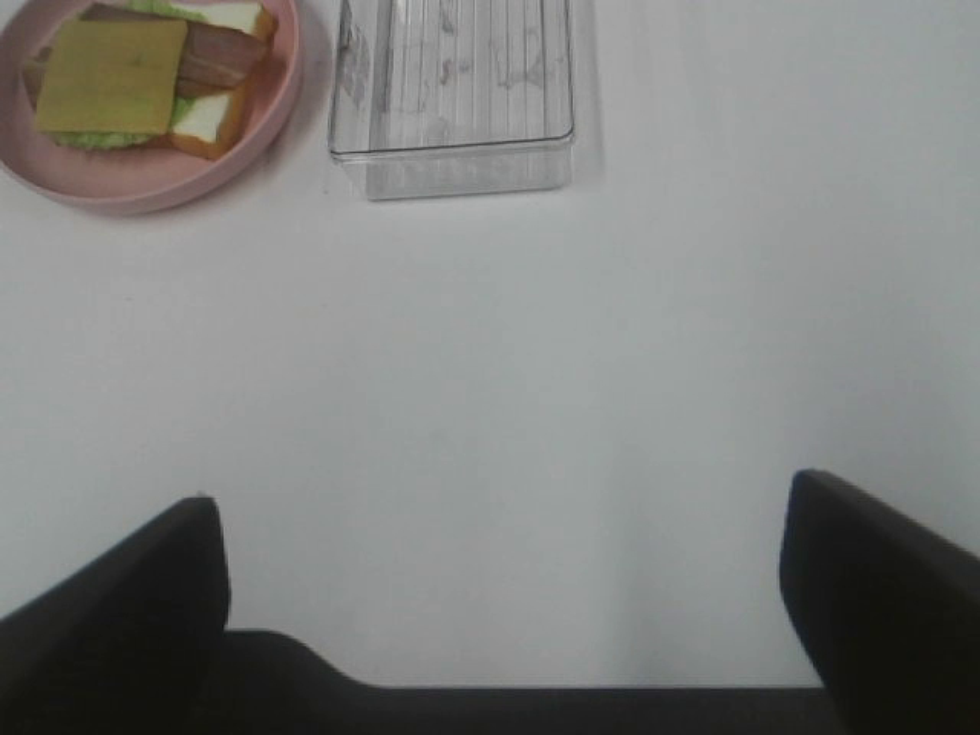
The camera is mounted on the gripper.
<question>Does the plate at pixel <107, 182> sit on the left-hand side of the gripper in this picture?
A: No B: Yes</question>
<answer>B</answer>
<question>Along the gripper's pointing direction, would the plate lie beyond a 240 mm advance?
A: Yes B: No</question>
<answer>A</answer>
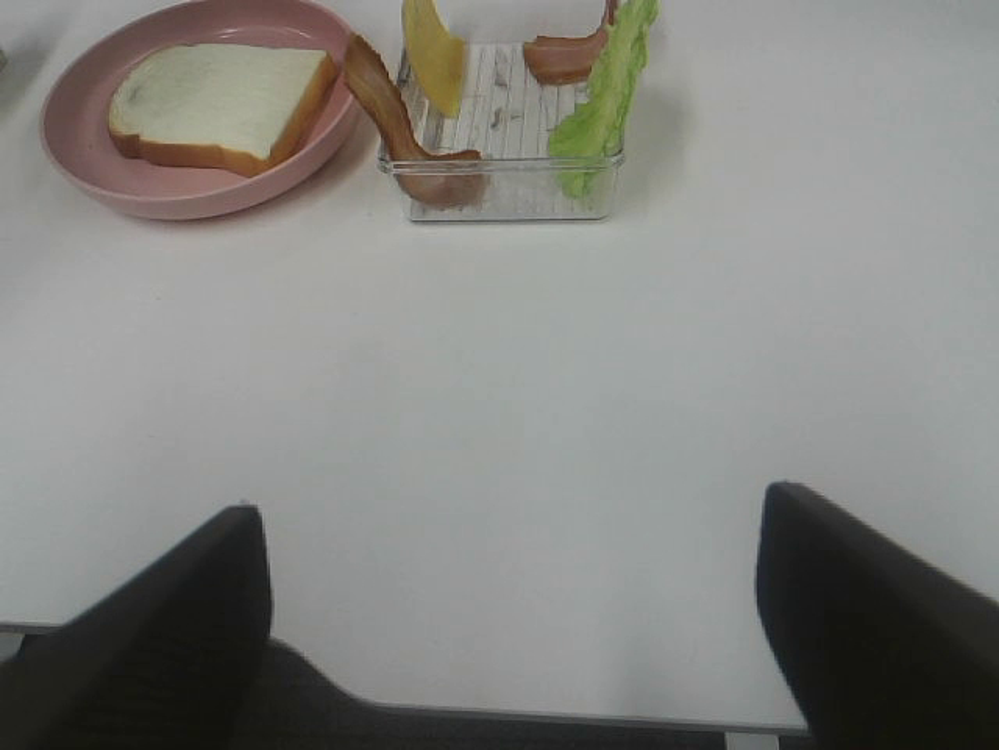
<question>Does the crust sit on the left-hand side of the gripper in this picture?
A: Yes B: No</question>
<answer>A</answer>
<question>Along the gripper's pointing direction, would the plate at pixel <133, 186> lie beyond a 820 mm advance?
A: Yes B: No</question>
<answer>B</answer>
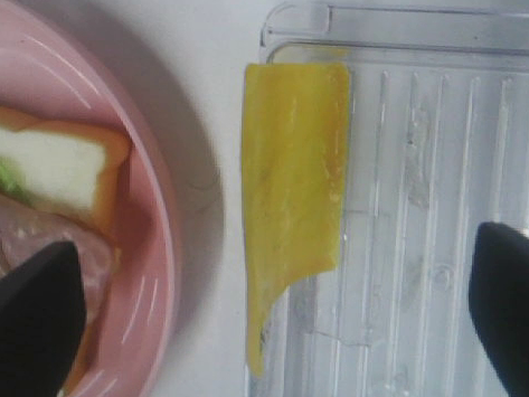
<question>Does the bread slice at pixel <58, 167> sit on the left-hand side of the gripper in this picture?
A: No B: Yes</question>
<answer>B</answer>
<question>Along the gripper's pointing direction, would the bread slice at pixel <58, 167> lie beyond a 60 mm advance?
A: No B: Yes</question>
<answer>B</answer>
